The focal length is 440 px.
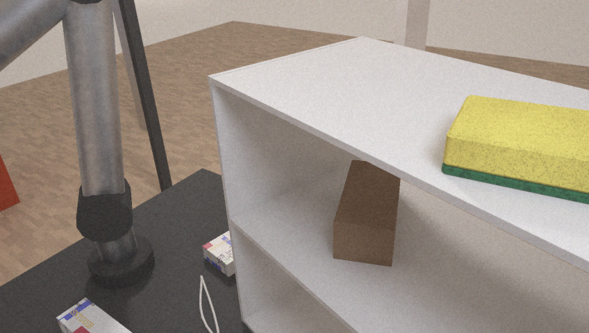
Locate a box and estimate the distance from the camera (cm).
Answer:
(367, 216), 45.1 cm

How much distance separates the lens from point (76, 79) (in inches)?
21.87

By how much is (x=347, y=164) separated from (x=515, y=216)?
0.408 metres

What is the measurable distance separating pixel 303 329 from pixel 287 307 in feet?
0.147

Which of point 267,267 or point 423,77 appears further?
point 267,267

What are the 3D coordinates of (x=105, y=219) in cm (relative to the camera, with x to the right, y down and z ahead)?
(-27.2, 7.6, 63.7)

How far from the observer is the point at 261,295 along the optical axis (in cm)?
62.9

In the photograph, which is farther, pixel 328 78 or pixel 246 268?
pixel 246 268

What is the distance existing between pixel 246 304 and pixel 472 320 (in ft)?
1.055

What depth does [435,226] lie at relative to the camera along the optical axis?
1.669 ft

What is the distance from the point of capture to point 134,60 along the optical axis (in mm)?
2130

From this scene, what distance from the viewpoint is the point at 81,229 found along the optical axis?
63.2cm

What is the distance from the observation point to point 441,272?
44.5cm

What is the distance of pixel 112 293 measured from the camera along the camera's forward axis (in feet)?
2.252

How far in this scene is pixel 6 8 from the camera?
491 mm

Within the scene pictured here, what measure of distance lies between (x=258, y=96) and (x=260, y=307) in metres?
0.359

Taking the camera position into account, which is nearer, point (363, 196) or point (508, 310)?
point (508, 310)

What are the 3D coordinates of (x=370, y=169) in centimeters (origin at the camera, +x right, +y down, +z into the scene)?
(9.1, 0.4, 53.1)
